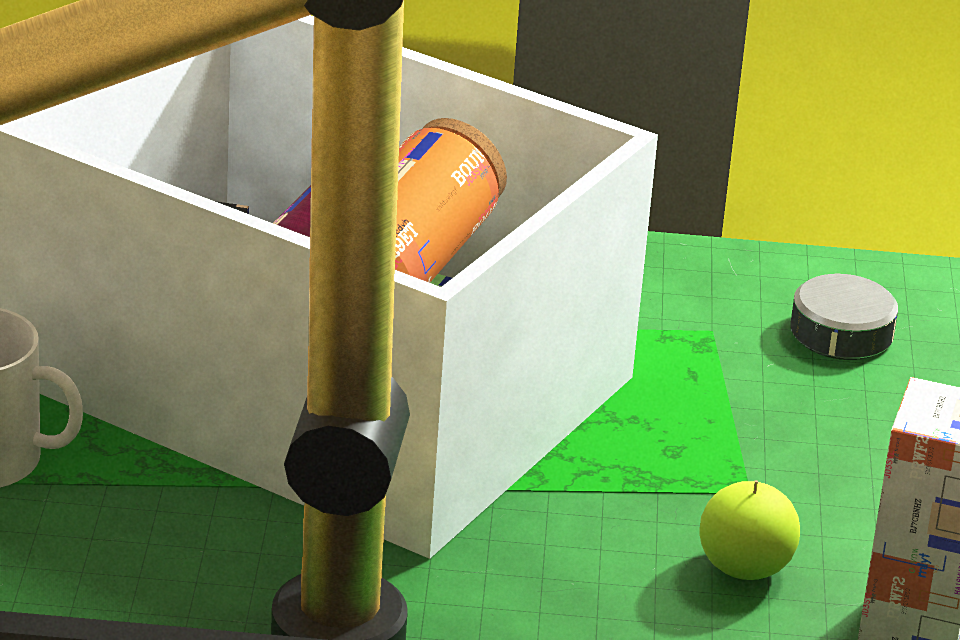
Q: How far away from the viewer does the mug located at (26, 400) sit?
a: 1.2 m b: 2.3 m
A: b: 2.3 m
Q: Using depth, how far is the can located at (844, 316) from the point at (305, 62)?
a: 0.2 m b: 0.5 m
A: b: 0.5 m
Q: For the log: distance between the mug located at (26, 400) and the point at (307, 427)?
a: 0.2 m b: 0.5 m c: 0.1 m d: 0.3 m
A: d: 0.3 m
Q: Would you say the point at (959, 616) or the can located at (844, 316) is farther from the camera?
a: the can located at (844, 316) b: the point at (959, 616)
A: a: the can located at (844, 316)
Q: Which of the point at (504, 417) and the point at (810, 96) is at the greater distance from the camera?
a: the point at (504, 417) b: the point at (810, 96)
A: b: the point at (810, 96)
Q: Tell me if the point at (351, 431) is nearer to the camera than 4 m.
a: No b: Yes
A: b: Yes
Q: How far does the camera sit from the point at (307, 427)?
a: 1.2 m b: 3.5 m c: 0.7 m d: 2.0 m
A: d: 2.0 m
